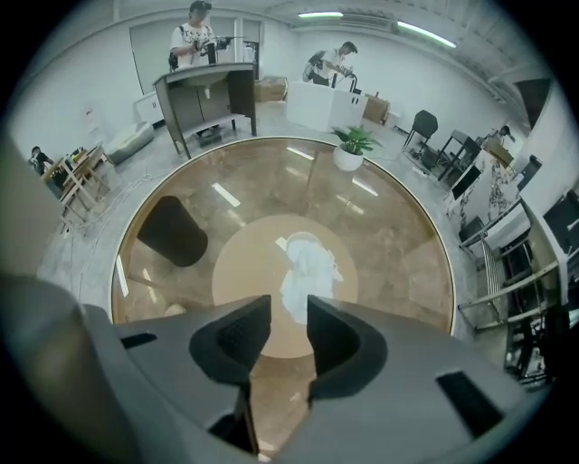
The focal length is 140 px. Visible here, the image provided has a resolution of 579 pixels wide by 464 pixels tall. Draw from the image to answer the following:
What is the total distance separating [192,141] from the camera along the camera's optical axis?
122.0cm

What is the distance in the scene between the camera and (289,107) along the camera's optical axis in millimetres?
1503

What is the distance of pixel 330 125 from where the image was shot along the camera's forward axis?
1.434 m

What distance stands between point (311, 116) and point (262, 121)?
0.667 m

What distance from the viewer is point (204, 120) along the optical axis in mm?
1065

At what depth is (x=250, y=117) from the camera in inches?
44.33

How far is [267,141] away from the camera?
32.1 cm

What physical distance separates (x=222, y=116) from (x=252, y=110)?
0.403m

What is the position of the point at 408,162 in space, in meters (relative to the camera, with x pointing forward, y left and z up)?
(1.395, -1.654, 0.932)

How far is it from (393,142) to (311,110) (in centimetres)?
159.6

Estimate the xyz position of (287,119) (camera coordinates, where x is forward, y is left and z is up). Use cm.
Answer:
(166.4, 1.8, 162.4)

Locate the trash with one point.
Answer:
(308, 268)

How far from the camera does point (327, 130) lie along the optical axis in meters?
1.464

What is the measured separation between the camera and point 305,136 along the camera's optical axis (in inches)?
53.28
